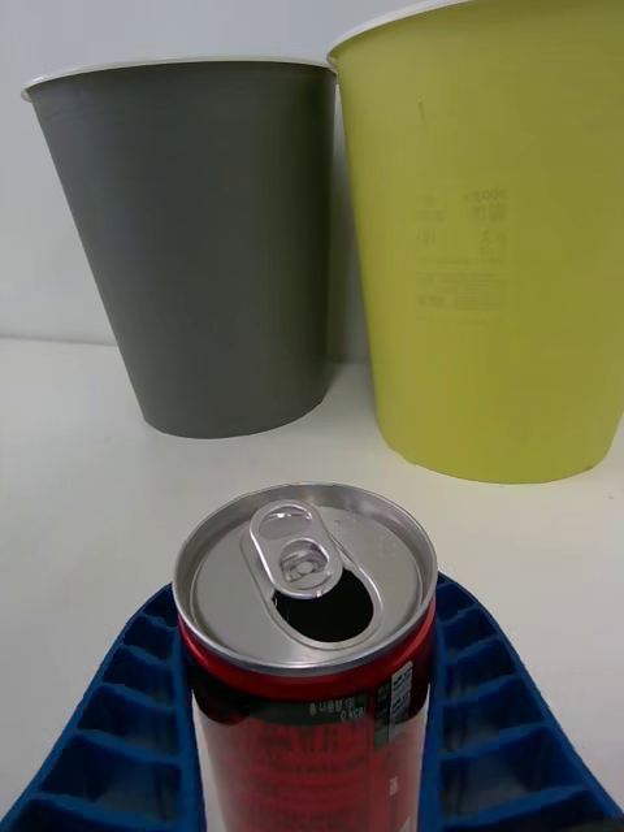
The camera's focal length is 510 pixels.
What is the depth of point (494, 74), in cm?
19.7
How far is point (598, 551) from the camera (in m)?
0.243
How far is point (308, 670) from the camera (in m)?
0.092
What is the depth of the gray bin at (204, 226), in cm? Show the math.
Real size ≈ 22.7 cm
Edge pixels: (179, 61), (190, 435)
Size in pixels = √((190 − 179)² + (435 − 61)²) = 374 px
Depth = focal length × real size ÷ size in pixels = 510 × 22.7 ÷ 374 = 31.0 cm
